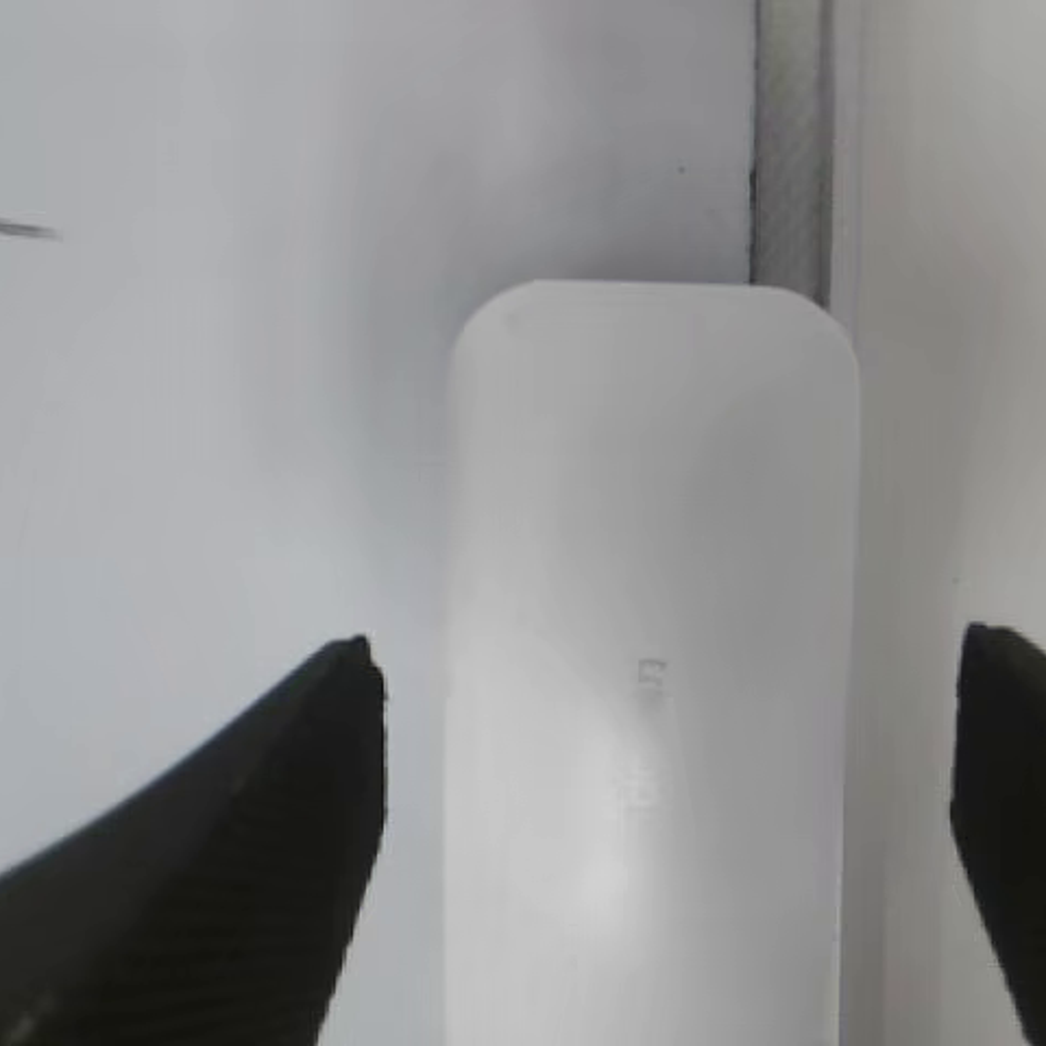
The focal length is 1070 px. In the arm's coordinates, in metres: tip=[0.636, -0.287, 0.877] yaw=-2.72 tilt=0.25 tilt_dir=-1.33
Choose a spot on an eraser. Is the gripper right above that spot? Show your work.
Eraser: at (654, 569)
Going straight down, the gripper lands at: (649, 597)
Offset right in the picture ≈ 0.001 m
Offset up in the picture ≈ 0.005 m
Picture right, in the arm's axes = (cos(yaw), sin(yaw)) = (cos(-2.72), sin(-2.72)) = (-0.912, -0.409)
Picture up, in the arm's axes = (-sin(yaw), cos(yaw)) = (0.409, -0.912)
Move = offset right · picture right + offset up · picture up = 0.001 · (-0.912, -0.409) + 0.005 · (0.409, -0.912) = (0.001, -0.005) m
Goal = tip + move = (0.636, -0.287) + (0.001, -0.005) = (0.637, -0.292) m
Length of the move = √(0.001² + (-0.005)²) = 0.005 m
Lined up (within 0.02 m)? 0.005 < 0.02, so yes
